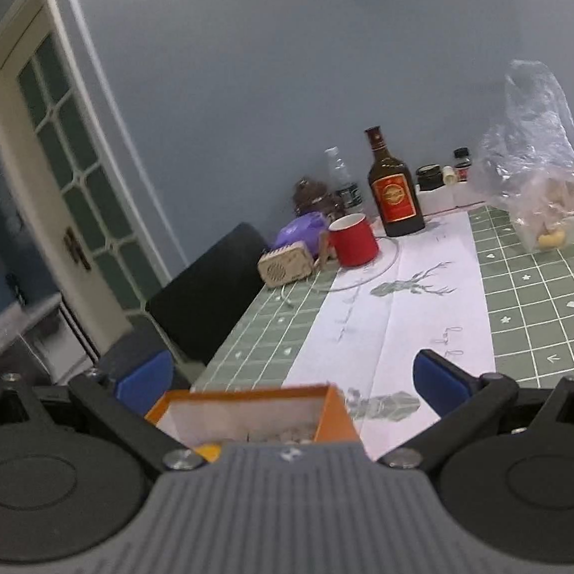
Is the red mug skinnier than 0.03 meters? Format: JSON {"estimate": false}
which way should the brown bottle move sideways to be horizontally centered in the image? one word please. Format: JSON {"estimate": "left"}
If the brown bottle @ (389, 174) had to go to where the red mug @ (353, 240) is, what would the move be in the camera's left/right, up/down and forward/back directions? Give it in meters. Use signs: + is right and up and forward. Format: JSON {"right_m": -0.084, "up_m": -0.141, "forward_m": -0.027}
